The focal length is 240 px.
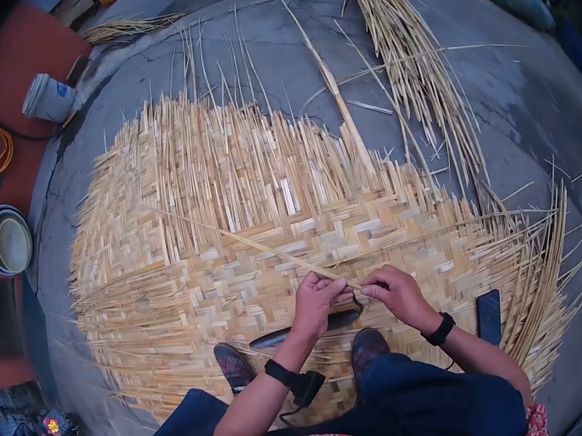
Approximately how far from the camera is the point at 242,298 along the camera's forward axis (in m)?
0.554

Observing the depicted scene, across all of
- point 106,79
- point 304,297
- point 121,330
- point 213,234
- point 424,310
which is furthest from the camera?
point 106,79

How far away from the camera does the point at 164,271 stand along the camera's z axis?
613mm

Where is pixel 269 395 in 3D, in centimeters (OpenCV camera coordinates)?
(-3.7, 27.9, 29.8)

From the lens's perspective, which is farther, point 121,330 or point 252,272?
point 121,330

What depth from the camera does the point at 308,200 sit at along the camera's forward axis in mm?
542

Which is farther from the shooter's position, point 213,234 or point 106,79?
point 106,79

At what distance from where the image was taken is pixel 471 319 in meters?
0.433

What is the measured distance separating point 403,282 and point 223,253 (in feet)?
1.380

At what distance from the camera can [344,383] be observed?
0.484 meters

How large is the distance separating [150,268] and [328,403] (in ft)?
2.134

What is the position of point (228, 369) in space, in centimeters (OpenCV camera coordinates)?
(-16.0, 37.2, 48.9)

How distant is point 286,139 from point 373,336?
51.7 cm

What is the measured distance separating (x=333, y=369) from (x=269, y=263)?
1.022 ft

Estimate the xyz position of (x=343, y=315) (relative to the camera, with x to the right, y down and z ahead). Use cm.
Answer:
(12.0, 22.6, 51.0)

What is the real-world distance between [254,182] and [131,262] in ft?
1.657

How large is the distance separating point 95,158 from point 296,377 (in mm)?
1119

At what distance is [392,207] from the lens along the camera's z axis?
50.8 cm

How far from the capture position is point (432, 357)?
0.439 m

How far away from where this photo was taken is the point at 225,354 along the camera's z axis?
495 millimetres

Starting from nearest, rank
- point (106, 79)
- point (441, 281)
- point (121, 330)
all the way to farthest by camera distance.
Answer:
point (441, 281)
point (121, 330)
point (106, 79)

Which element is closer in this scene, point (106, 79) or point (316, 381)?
point (316, 381)

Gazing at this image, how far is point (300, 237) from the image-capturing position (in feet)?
1.768
